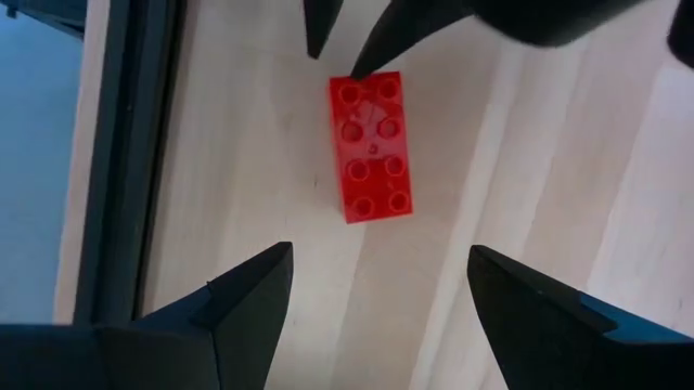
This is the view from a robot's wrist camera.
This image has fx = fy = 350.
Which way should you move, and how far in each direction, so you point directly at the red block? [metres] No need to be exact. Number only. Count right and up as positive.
+0.00, +0.03
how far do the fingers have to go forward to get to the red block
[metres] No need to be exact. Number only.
0.06
